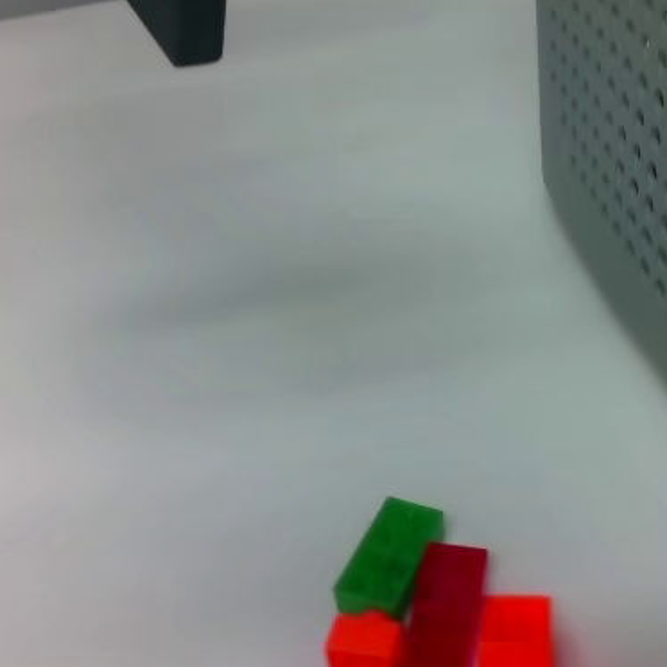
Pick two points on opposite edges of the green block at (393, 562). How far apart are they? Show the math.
True size ≈ 1.6 cm
Opposite edges: (359, 545), (415, 574)
Size in the image = √((415 − 359)² + (574 − 545)²) = 63 px
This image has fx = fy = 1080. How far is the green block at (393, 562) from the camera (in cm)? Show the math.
Depth = focal length × true size ÷ size in the image = 1080 × 1.6 ÷ 63 = 27.4 cm
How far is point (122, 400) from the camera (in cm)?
34.0
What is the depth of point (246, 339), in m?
0.36
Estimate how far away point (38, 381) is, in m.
0.35
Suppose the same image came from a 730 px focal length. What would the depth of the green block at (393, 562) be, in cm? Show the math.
Depth = focal length × true size ÷ size in the image = 730 × 1.6 ÷ 63 = 18.5 cm
